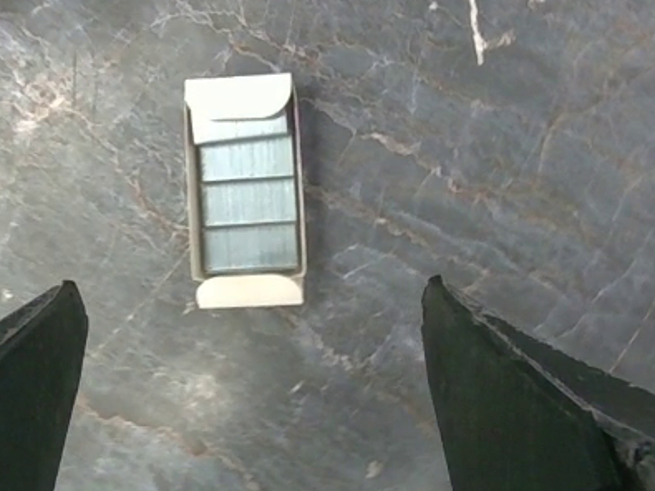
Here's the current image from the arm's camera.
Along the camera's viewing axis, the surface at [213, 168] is 19.9cm out.
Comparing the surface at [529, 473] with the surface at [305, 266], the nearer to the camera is the surface at [529, 473].
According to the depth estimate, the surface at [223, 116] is 19.3cm from the camera.
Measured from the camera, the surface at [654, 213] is 21.0cm away.
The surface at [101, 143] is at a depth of 20.9cm.
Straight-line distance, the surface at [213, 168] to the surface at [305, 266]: 3.8cm.
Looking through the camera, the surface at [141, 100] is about 20.8cm away.
